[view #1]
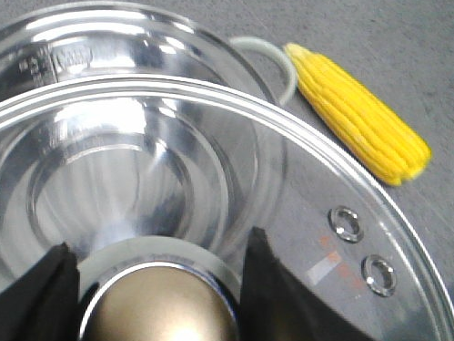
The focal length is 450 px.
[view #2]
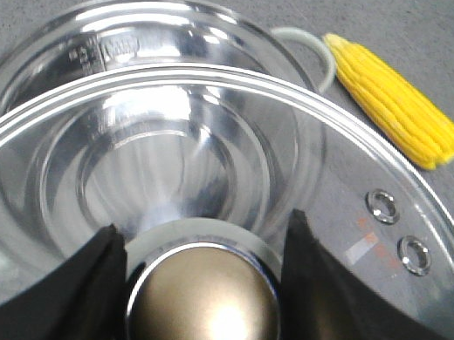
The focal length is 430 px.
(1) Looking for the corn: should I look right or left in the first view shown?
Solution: right
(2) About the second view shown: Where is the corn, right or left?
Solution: right
